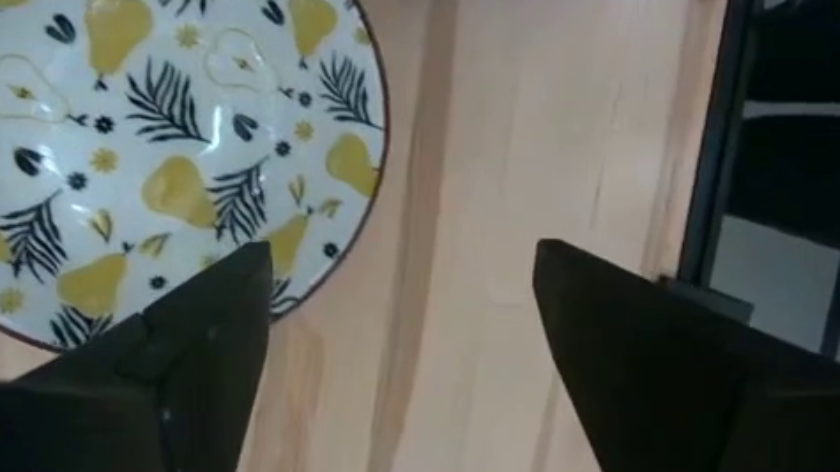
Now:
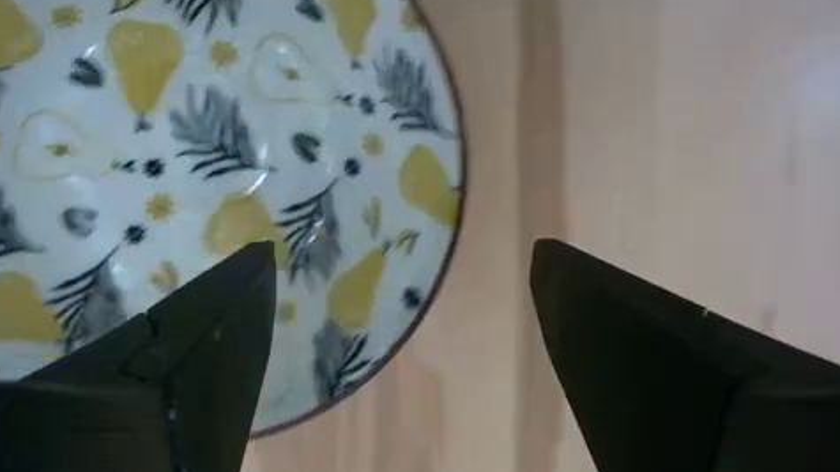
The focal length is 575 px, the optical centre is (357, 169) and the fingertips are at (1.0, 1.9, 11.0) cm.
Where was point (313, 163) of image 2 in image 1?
[249, 141]
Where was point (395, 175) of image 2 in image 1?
[324, 156]
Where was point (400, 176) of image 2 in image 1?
[328, 156]
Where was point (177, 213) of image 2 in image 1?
[119, 168]
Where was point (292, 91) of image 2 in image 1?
[241, 78]
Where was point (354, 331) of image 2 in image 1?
[278, 276]
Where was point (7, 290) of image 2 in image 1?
out of view
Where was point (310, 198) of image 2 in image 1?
[241, 171]
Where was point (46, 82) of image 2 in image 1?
[25, 29]
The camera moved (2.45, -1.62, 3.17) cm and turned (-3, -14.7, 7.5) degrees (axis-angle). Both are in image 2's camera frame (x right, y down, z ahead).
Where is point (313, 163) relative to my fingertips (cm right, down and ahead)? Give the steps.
In image 1: (249, 141)
Lens distortion: small
Corrected for the turn = (249, 141) rotated by (3, 14.7, -7.5) degrees = (393, 116)
Parallax in x = 393 - 313 = 80 px
Pixels from centre = 393 - 357 = 36 px
Depth = (focal length * move right - pixels from centre * move ahead) / parallax = (575 * 2.45 - 36 * 3.17) / 80 = (1408.75 - 114.12) / 80 = 1294.63 / 80 = 16.2 cm
Right of the camera = (x - centre x) * depth / focal length = (313 - 357) * 16.2 / 575 = -1.2 cm
Down from the camera = (y - centre y) * depth / focal length = (163 - 169) * 16.2 / 575 = -0.2 cm
Offset = (right, down, depth) - fingertips = (-1.2, -0.2, 16.2) - (1.0, 1.9, 11.0) = (-2.2, -2.1, 5.2) cm
Between the fingers? no
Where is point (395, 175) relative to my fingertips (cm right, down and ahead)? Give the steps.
In image 1: (324, 156)
Lens distortion: small
Corrected for the turn = (324, 156) rotated by (3, 14.7, -7.5) degrees = (469, 120)
Parallax in x = 469 - 395 = 74 px
Pixels from centre = 469 - 357 = 112 px
Depth = (focal length * move right - pixels from centre * move ahead) / parallax = (575 * 2.45 - 112 * 3.17) / 74 = (1408.75 - 355.04) / 74 = 1053.71 / 74 = 14.2 cm
Right of the camera = (x - centre x) * depth / focal length = (395 - 357) * 14.2 / 575 = 0.9 cm
Down from the camera = (y - centre y) * depth / focal length = (175 - 169) * 14.2 / 575 = 0.1 cm
Offset = (right, down, depth) - fingertips = (0.9, 0.1, 14.2) - (1.0, 1.9, 11.0) = (-0.1, -1.8, 3.2) cm
Between the fingers? no
